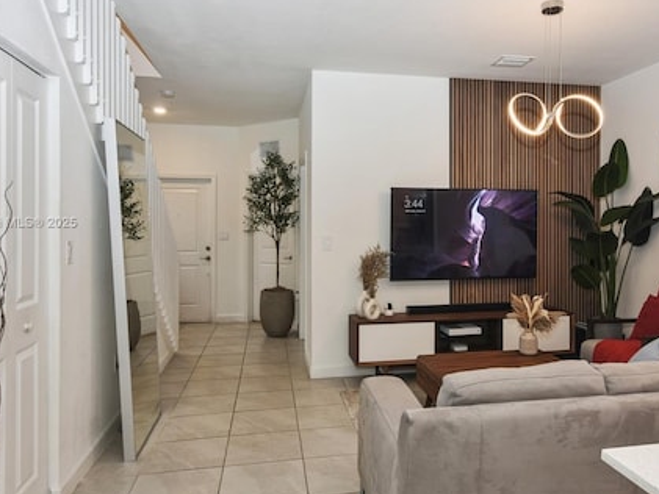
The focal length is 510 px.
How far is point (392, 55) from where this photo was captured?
12.7ft

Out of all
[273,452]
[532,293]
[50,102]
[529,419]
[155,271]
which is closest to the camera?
[529,419]

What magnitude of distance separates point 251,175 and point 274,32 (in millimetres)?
3013

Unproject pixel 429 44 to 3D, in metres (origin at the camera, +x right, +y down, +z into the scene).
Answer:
(0.75, -1.50, 3.62)

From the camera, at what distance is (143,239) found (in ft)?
11.4

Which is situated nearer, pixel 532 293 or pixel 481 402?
pixel 481 402

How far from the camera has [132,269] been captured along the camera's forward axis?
3261 mm

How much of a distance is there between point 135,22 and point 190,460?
2.79m

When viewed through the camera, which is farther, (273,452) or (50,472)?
(273,452)

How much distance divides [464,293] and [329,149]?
1.81 m

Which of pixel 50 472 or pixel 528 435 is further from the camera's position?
pixel 50 472

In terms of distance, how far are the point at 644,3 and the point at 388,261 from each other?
2668mm

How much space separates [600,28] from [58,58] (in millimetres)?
3270

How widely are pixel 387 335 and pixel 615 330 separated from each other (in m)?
1.81

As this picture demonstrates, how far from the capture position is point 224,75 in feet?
15.1

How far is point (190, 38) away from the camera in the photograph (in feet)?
12.0

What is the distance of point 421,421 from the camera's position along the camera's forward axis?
164 centimetres

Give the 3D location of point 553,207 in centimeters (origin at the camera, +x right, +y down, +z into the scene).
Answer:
(218, -39, 470)

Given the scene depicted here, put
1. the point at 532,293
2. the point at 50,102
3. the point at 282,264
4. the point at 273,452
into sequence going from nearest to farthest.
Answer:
the point at 50,102 → the point at 273,452 → the point at 532,293 → the point at 282,264

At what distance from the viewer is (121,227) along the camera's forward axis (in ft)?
9.90

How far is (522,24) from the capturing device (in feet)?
10.4

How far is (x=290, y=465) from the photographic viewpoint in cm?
295

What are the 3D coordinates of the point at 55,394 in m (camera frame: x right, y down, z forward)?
(-1.30, 0.70, 2.60)
